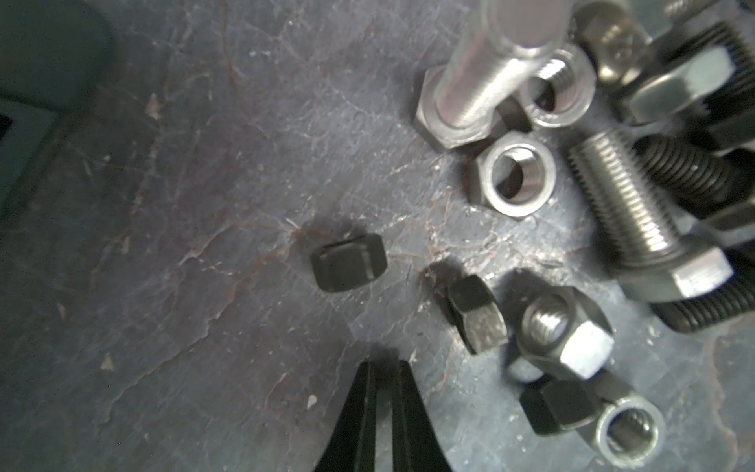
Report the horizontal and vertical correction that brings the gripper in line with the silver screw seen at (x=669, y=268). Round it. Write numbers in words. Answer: right by eight centimetres, up by five centimetres
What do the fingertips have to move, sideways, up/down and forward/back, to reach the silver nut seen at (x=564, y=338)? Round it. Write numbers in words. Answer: right by five centimetres, up by three centimetres, back by one centimetre
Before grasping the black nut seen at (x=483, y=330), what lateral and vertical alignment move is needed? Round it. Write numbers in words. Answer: right by three centimetres, up by three centimetres
